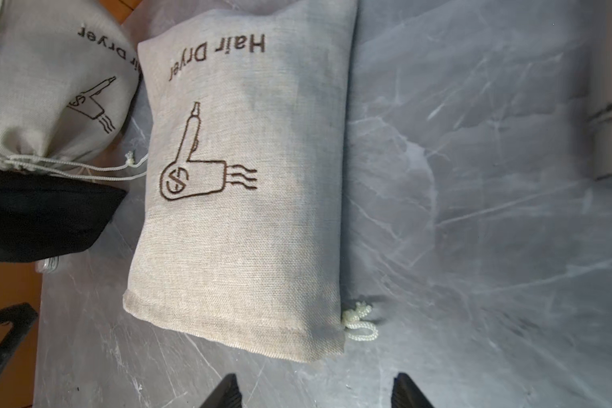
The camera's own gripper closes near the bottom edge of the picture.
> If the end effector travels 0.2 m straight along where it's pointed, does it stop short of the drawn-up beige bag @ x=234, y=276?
no
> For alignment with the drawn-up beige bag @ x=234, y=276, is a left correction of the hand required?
yes
